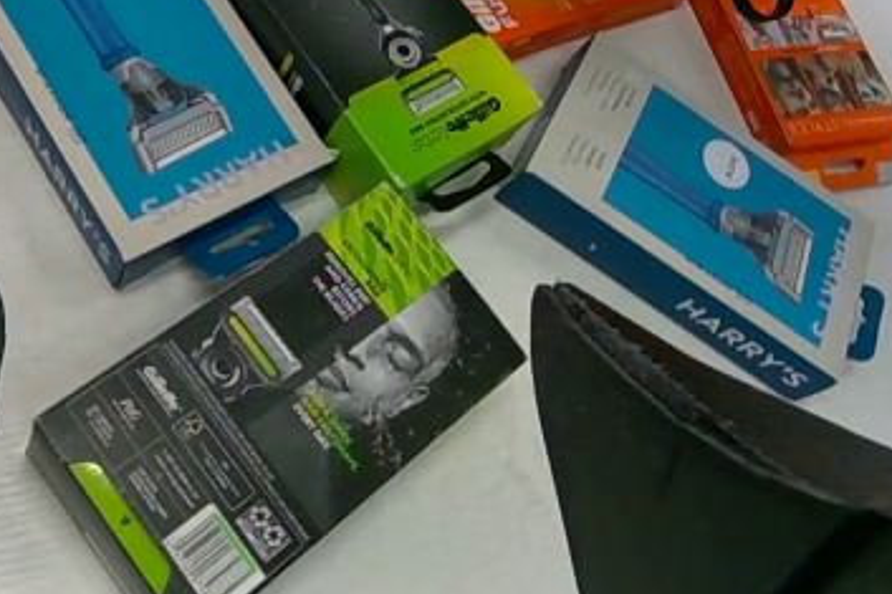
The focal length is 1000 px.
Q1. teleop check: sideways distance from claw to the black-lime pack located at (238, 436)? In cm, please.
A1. 2.0 left

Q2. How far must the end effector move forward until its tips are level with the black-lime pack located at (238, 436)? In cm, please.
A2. 7.9

